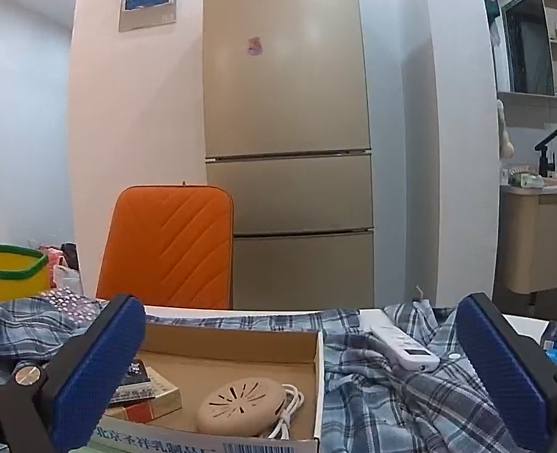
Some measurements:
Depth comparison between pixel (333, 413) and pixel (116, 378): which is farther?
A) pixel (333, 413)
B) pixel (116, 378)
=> A
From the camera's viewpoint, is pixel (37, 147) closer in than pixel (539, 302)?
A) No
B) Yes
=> A
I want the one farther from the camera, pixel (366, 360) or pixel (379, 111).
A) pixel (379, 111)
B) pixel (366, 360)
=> A
